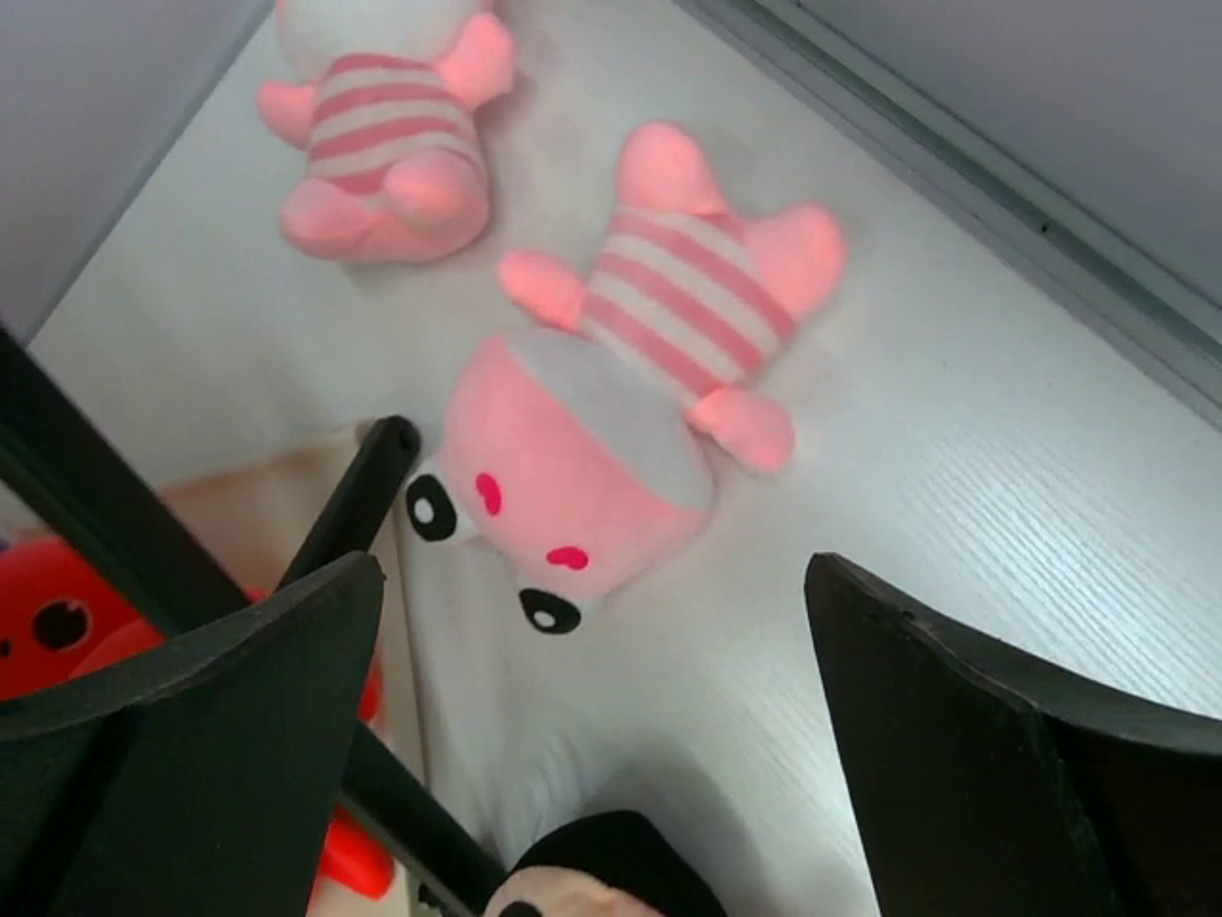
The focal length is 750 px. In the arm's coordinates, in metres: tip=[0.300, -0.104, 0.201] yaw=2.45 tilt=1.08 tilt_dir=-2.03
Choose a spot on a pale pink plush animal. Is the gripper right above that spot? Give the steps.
Pale pink plush animal: pixel (569, 463)
Going straight down, the gripper lands at: (767, 576)
Error right in the picture ≈ -0.052 m
Error up in the picture ≈ 0.039 m
Picture right, in the arm's axes = (cos(yaw), sin(yaw)) = (cos(2.45), sin(2.45)) = (-0.770, 0.638)
Picture up, in the arm's axes = (-sin(yaw), cos(yaw)) = (-0.638, -0.770)
Move = error right * picture right + error up * picture up = -0.052 * (-0.770, 0.638) + 0.039 * (-0.638, -0.770) = (0.015, -0.063) m
Target = tip + move = (0.300, -0.104) + (0.015, -0.063) = (0.315, -0.167) m
Length of the move = sqrt(0.015^2 + (-0.063)^2) = 0.065 m
Lined up (within 0.02 m)? 0.065 >= 0.02, so no
